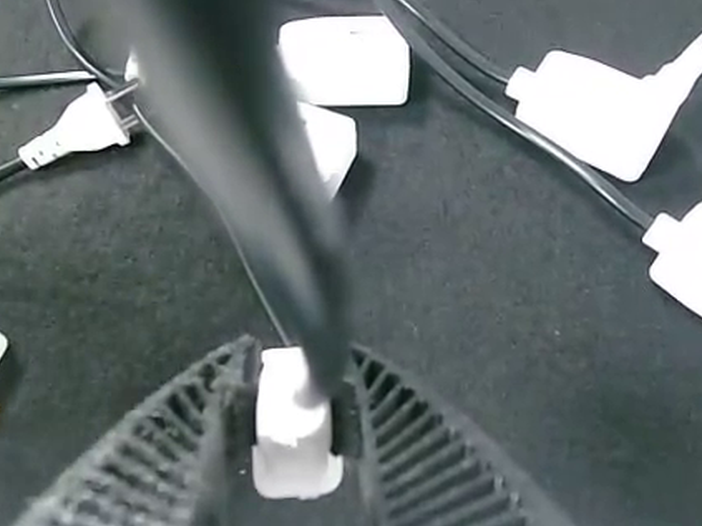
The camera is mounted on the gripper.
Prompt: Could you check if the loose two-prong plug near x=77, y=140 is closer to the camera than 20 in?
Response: yep

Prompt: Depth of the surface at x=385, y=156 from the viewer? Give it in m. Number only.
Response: 0.274

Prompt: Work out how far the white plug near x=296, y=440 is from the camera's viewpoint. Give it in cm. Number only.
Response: 11.9

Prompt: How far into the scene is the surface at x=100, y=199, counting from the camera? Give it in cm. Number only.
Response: 27.7

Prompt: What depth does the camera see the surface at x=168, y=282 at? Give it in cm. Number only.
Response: 26.2

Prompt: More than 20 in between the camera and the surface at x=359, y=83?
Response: nope

